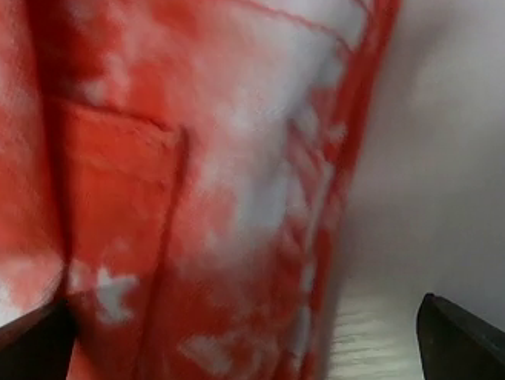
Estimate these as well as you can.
In the gripper's forward direction, the gap from the tips to the red cloth at pixel (125, 168) measures 9 mm.
Lining my fingers up with the red cloth at pixel (125, 168) takes a sideways move of 23 mm left.
